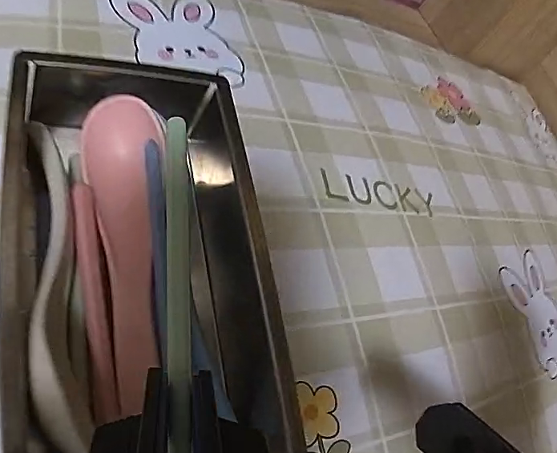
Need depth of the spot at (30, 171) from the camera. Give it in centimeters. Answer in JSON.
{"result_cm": 16}

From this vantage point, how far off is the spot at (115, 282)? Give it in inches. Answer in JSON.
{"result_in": 7}

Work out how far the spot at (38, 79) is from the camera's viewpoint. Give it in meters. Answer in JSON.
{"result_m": 0.18}

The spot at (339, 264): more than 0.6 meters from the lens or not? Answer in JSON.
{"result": false}

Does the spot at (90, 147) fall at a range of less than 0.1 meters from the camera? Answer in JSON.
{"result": false}

